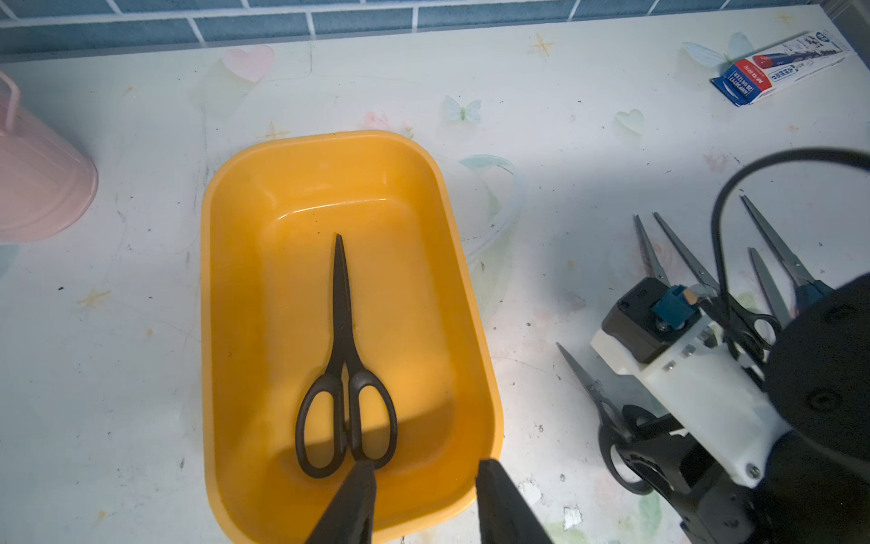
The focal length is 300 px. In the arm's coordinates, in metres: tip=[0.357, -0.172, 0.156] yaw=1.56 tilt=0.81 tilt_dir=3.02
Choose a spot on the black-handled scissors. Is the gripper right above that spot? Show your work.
Black-handled scissors: pixel (345, 357)
Spot straight below the gripper: (405, 426)
Offset right in the image ~ -0.046 m
Offset up in the image ~ 0.046 m
Image right, in the arm's axes = (cos(yaw), sin(yaw)) = (cos(1.56), sin(1.56)) = (0.011, 1.000)
Image up, in the arm's axes = (-sin(yaw), cos(yaw)) = (-1.000, 0.011)
Move = offset right * image right + offset up * image up = -0.046 * (0.011, 1.000) + 0.046 * (-1.000, 0.011) = (-0.047, -0.045) m
New position = tip + move = (0.357, -0.172) + (-0.047, -0.045) = (0.310, -0.217) m
Distance to move = sqrt((-0.047)**2 + (-0.045)**2) = 0.065 m
Lined up (within 0.02 m)? 0.065 >= 0.02, so no
